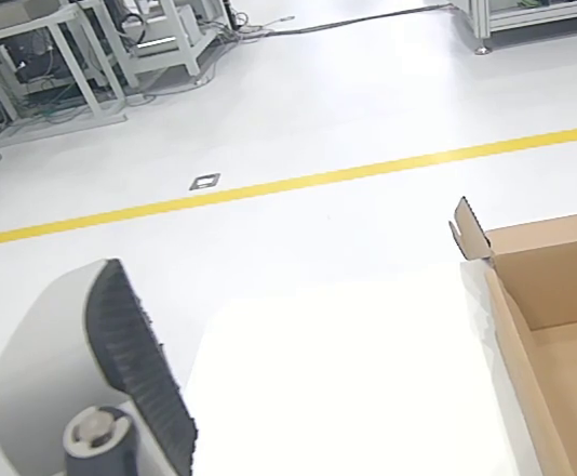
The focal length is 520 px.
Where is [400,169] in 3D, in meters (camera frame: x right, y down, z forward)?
(0.444, -0.276, 2.062)

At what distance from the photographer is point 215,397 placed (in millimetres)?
414

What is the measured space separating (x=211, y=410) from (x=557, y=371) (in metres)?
0.26

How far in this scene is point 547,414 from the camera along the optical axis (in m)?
0.24

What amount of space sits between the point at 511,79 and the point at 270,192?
4.334ft

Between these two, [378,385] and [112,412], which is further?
[378,385]

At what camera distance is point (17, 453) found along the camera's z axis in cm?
8.7

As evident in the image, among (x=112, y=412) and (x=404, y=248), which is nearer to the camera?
(x=112, y=412)

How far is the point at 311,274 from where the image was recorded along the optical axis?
1.70m

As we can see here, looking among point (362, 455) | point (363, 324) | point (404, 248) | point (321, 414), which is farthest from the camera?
point (404, 248)

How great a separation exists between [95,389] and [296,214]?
1.93 metres

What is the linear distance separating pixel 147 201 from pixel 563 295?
7.392ft

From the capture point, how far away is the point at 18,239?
248.8cm

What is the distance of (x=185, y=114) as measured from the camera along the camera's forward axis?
3.21 metres

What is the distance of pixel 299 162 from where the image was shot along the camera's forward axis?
2.34 metres

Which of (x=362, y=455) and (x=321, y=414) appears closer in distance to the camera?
(x=362, y=455)

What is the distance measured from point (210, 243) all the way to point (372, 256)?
25.78 inches

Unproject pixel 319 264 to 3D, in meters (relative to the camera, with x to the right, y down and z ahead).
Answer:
(0.102, 0.087, 1.730)

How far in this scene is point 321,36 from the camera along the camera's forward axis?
12.269 ft

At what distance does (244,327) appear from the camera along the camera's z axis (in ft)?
1.55

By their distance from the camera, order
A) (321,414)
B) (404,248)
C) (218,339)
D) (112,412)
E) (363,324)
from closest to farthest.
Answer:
(112,412)
(321,414)
(363,324)
(218,339)
(404,248)

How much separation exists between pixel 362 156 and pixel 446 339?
1902 millimetres

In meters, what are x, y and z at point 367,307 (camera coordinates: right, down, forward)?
(0.068, 0.060, 0.446)
